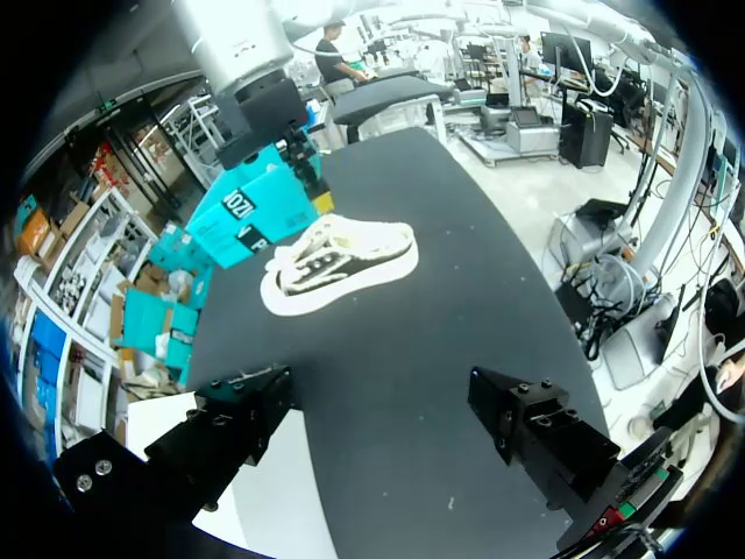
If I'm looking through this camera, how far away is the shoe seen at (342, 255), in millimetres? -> The shoe seen at (342, 255) sits about 310 mm away.
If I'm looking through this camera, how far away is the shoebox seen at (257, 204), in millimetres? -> The shoebox seen at (257, 204) sits about 435 mm away.
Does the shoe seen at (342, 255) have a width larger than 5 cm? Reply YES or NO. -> YES.
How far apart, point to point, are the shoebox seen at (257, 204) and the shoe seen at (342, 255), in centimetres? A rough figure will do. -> They're about 27 cm apart.
